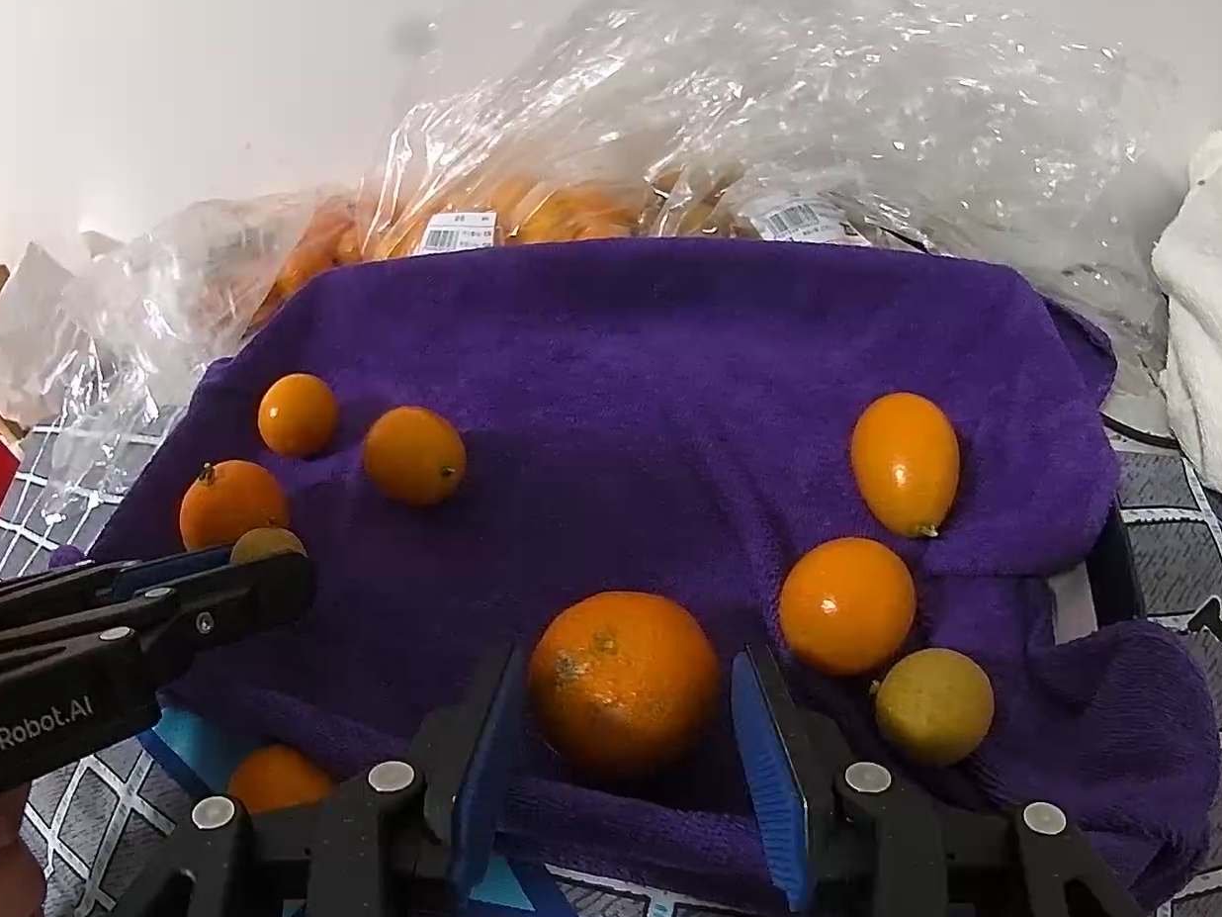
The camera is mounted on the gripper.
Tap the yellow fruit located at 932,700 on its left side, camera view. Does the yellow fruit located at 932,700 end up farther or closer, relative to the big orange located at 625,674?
farther

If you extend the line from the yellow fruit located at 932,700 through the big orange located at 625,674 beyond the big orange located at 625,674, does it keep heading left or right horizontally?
left

